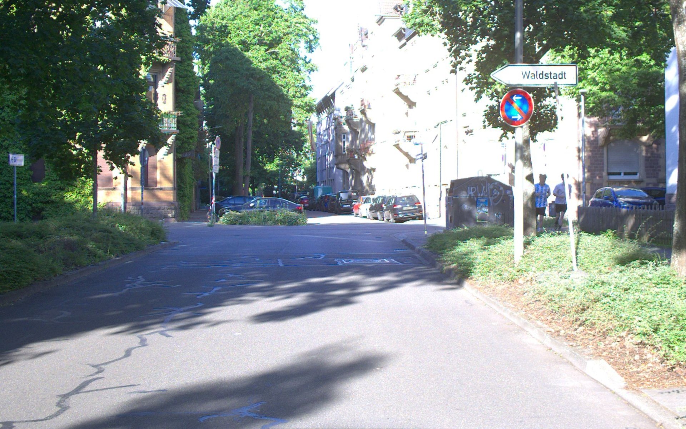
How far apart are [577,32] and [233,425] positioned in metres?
14.6

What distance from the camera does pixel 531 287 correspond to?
1798cm

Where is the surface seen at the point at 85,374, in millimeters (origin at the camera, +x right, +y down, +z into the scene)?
(-2224, 1421, 10663)

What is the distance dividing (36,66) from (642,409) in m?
13.9

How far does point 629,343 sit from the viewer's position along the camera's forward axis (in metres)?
11.1

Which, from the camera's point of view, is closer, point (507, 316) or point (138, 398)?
point (138, 398)

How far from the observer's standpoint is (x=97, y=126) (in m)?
32.8

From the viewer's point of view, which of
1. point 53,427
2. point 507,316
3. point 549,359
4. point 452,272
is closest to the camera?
point 53,427

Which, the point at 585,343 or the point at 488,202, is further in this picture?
the point at 488,202

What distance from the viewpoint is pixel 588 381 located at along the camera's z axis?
10311 mm

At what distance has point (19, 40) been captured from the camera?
2057cm

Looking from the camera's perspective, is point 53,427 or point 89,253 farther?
point 89,253

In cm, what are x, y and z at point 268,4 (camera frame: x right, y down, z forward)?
(-470, -1324, 7935)

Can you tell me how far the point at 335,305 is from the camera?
16992mm

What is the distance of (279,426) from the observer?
27.6 feet

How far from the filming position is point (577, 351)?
11444mm

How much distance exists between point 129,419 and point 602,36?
14625 millimetres

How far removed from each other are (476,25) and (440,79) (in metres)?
52.5

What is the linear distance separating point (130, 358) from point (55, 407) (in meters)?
2.60

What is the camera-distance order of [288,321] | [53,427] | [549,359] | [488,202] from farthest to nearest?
[488,202], [288,321], [549,359], [53,427]

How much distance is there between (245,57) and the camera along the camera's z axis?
78.6 metres

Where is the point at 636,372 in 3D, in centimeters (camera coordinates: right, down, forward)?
(245, 133, 1014)

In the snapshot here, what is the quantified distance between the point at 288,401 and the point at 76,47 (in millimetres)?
12990
